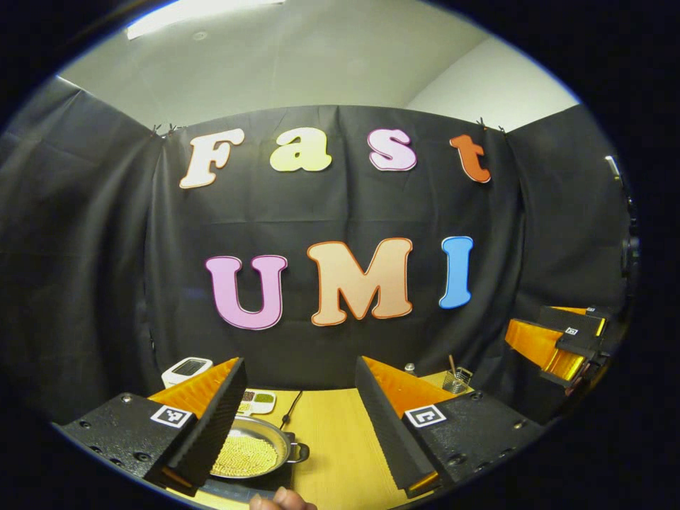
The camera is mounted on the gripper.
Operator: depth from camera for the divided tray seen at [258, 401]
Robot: 58.8 cm
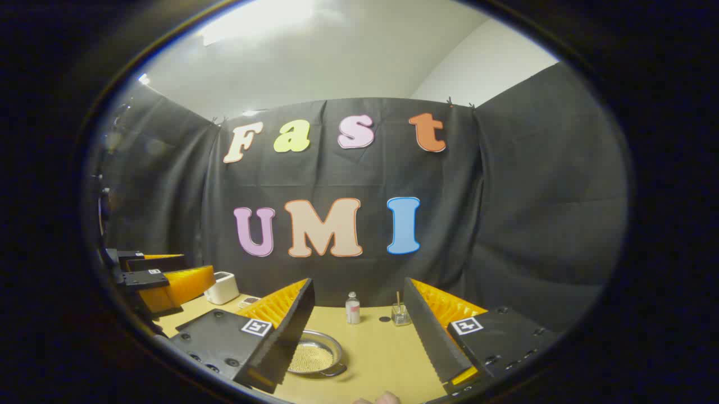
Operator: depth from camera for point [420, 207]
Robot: 88.4 cm
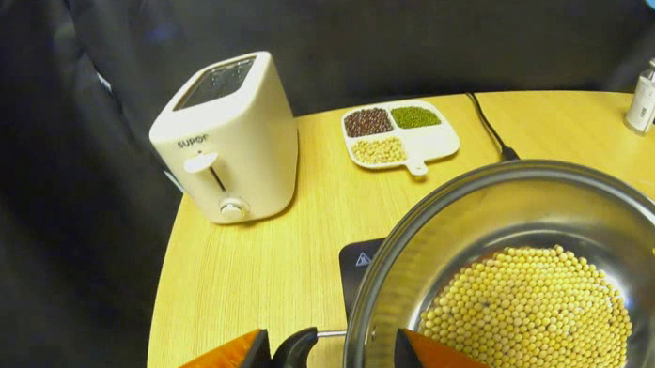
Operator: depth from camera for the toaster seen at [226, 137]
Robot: 26.0 cm
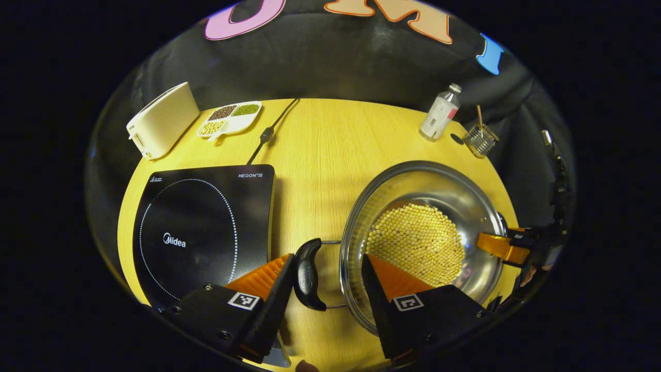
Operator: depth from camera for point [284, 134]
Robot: 31.1 cm
